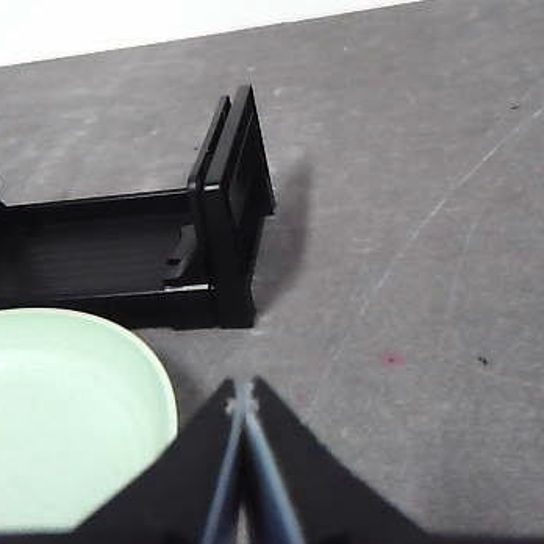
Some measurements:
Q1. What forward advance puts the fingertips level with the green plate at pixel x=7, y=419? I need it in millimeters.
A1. approximately 157 millimeters

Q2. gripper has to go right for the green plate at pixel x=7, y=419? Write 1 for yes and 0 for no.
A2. 0

